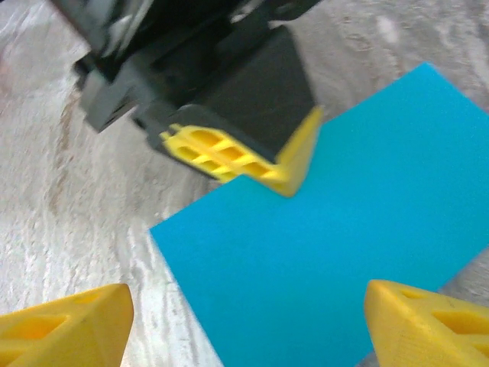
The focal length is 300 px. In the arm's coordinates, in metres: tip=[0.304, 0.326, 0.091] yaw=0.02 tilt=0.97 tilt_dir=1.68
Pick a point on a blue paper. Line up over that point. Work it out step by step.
Blue paper: at (272, 271)
Where the gripper would land: (258, 309)
Gap right in the image ~ 0.006 m
Gap up in the image ~ 0.014 m
Image right, in the arm's axes = (cos(yaw), sin(yaw)) = (cos(0.02), sin(0.02)) = (1.000, 0.020)
Image up, in the arm's axes = (-sin(yaw), cos(yaw)) = (-0.020, 1.000)
Move = gap right * image right + gap up * image up = 0.006 * (1.000, 0.020) + 0.014 * (-0.020, 1.000) = (0.006, 0.014) m
Target = tip + move = (0.304, 0.326) + (0.006, 0.014) = (0.310, 0.340) m
Length of the move = sqrt(0.006**2 + 0.014**2) = 0.015 m
Lined up before the move (within 0.02 m)? 0.015 < 0.02, so yes
